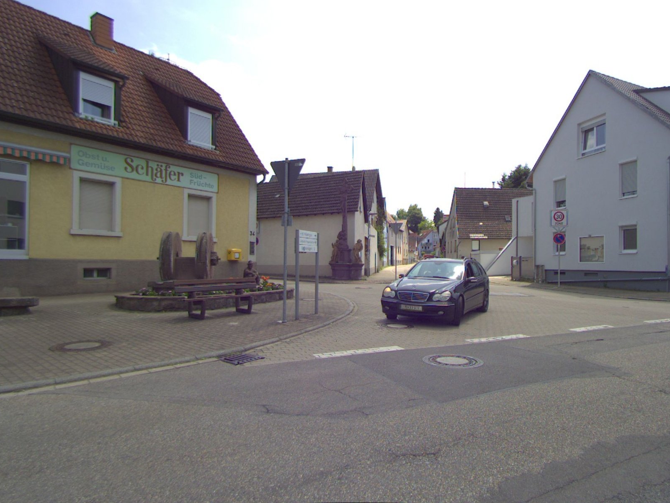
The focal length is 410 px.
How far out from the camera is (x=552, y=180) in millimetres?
24272

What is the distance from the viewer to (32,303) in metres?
10.1

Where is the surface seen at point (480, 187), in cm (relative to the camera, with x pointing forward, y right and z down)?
(4754, 1711, -721)

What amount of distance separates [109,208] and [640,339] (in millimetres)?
14603

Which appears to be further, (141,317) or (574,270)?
(574,270)

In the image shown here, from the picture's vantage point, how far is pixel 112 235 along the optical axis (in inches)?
538

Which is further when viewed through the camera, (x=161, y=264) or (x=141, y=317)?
(x=161, y=264)

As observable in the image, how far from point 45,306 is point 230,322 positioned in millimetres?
4903

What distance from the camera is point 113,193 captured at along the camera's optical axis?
13.7 metres

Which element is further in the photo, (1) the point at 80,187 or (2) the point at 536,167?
(2) the point at 536,167

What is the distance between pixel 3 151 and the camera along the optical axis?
11641 millimetres

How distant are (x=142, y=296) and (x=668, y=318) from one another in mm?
12764

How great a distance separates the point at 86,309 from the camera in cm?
959

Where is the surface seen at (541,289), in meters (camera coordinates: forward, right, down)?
(17.86, 9.24, 1.64)

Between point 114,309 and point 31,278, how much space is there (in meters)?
4.11

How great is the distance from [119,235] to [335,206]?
45.8 ft

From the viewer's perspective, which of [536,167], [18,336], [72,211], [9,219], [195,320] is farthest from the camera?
[536,167]

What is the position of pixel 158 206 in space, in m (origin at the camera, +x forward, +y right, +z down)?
(14.81, -6.10, -1.50)

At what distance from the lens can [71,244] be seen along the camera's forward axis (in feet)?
42.1

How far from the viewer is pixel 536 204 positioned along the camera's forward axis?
1002 inches

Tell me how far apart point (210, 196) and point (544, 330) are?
12.7 metres

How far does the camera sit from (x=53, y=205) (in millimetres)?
12499

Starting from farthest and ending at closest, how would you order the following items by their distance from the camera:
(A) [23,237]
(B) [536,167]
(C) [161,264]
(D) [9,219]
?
(B) [536,167]
(D) [9,219]
(A) [23,237]
(C) [161,264]
